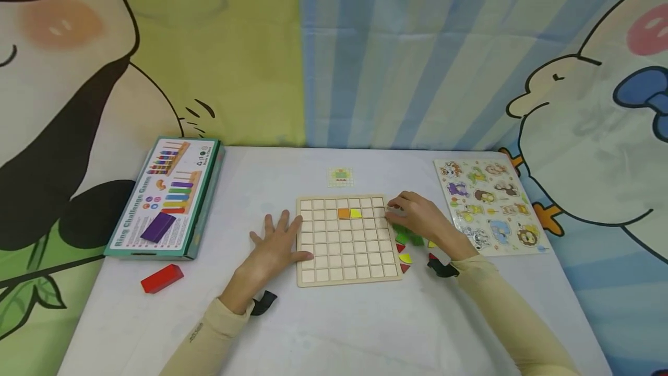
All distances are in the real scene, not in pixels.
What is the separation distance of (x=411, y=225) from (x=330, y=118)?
0.325 m

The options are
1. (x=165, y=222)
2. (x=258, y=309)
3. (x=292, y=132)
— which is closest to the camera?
(x=258, y=309)

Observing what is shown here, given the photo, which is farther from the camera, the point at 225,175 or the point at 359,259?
the point at 225,175

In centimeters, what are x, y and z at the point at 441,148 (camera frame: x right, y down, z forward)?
(31.2, -13.2, 72.3)

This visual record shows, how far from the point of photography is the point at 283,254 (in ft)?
1.427

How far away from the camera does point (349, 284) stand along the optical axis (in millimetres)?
508

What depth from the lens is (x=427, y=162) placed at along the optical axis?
68.7 cm

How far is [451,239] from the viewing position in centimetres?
44.6

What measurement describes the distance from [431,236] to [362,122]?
1.104ft

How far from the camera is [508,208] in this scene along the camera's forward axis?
639 millimetres

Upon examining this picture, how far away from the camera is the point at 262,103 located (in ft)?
1.793

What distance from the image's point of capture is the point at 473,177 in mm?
676

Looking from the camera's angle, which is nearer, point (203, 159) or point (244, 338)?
point (244, 338)

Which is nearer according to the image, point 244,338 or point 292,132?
point 244,338

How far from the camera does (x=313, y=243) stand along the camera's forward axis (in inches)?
21.35

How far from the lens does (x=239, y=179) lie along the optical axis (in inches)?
23.69

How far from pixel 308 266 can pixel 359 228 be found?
14.8 cm

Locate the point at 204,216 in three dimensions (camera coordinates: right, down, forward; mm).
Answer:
(-290, 67, 537)

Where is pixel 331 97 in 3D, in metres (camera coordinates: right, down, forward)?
(-0.011, -0.220, 0.529)

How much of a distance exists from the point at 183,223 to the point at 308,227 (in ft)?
0.826

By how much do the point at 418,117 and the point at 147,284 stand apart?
2.320 feet

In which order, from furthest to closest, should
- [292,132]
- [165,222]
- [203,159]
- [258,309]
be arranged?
[292,132], [203,159], [165,222], [258,309]

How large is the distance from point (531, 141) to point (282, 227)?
2.302ft
